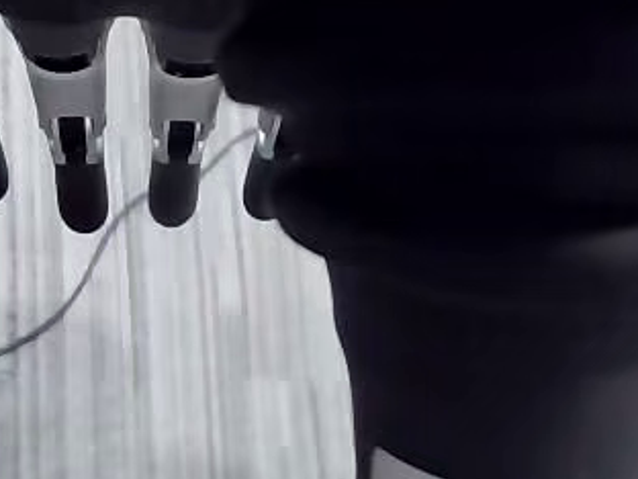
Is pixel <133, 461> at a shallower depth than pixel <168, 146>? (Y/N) N.
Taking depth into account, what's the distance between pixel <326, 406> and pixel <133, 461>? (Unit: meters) Around 0.285 m.
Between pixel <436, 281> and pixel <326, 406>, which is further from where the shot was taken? Pixel <326, 406>.
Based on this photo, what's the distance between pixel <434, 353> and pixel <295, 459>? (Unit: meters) Around 0.751 m.
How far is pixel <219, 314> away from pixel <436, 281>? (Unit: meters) Around 0.714 m.
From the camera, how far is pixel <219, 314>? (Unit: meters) Around 0.759 m.
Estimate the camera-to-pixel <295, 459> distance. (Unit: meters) Around 0.773 m.
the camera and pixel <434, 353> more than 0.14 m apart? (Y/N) N.
